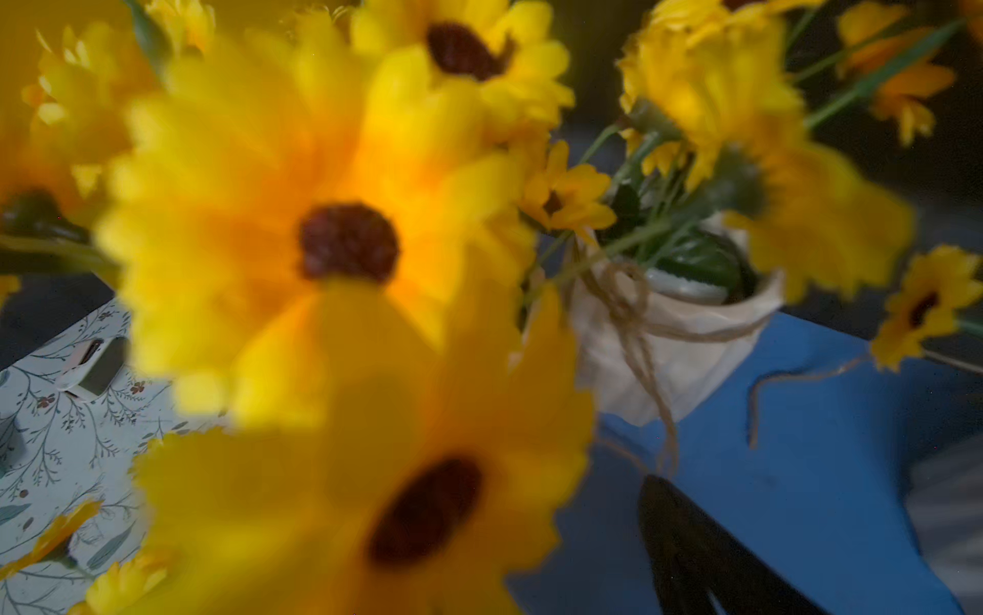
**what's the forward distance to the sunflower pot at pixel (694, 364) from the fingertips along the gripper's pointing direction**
1.8 inches forward.

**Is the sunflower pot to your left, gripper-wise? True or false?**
False

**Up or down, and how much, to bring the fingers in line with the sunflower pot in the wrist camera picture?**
Nudge it 0.3 inches up.

